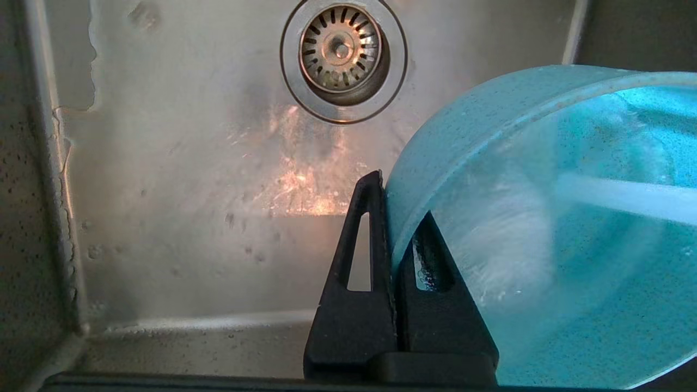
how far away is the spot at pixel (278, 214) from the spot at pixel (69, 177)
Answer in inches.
6.8
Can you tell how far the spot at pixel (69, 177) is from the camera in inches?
11.0
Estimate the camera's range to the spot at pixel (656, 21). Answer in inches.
11.6
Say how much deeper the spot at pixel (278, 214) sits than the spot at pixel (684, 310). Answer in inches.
8.8
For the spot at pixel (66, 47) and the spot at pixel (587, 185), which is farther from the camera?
spot at pixel (66, 47)
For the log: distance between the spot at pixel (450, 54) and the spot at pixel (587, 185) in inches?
9.8
